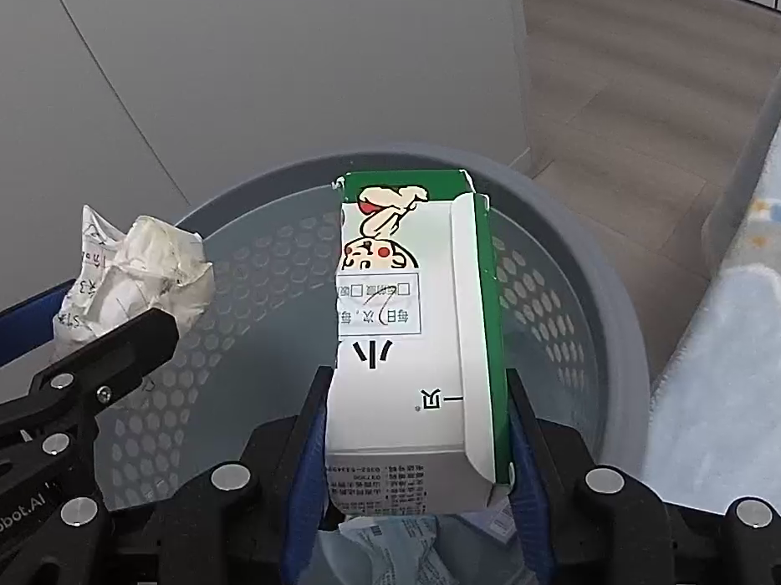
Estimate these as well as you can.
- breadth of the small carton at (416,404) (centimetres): 4
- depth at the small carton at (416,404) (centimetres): 10
